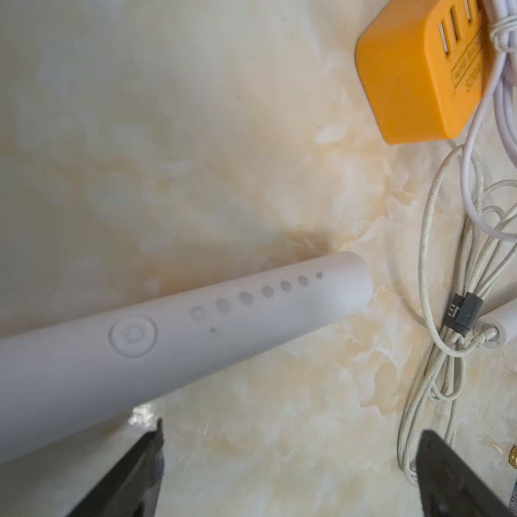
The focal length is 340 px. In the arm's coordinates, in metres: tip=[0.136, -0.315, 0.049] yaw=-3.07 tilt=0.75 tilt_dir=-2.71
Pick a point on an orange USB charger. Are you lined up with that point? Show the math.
Orange USB charger: pixel (416, 65)
Where the gripper would land if lowered vertically: (221, 388)
Offset right in the picture ≈ 0.072 m
Offset up in the picture ≈ 0.107 m
Picture right, in the arm's axes = (cos(yaw), sin(yaw)) = (cos(-3.07), sin(-3.07)) = (-0.997, -0.072)
Picture up, in the arm's axes = (-sin(yaw), cos(yaw)) = (0.072, -0.997)
Move = offset right * picture right + offset up * picture up = 0.072 * (-0.997, -0.072) + 0.107 * (0.072, -0.997) = (-0.064, -0.112) m
Goal = tip + move = (0.136, -0.315) + (-0.064, -0.112) = (0.072, -0.427) m
Length of the move = sqrt((-0.064)^2 + (-0.112)^2) = 0.129 m
Lined up (within 0.02 m)? 0.129 >= 0.02, so no
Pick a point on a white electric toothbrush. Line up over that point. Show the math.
White electric toothbrush: pixel (73, 362)
Where the gripper would land if lowered vertically: (221, 388)
Offset right in the picture ≈ -0.045 m
Offset up in the picture ≈ 0.033 m
Picture right, in the arm's axes = (cos(yaw), sin(yaw)) = (cos(-3.07), sin(-3.07)) = (-0.997, -0.072)
Picture up, in the arm's axes = (-sin(yaw), cos(yaw)) = (0.072, -0.997)
Move = offset right * picture right + offset up * picture up = -0.045 * (-0.997, -0.072) + 0.033 * (0.072, -0.997) = (0.047, -0.030) m
Goal = tip + move = (0.136, -0.315) + (0.047, -0.030) = (0.183, -0.345) m
Length of the move = sqrt(0.047^2 + (-0.030)^2) = 0.056 m
Lined up before the move (within 0.02 m)? 0.056 >= 0.02, so no
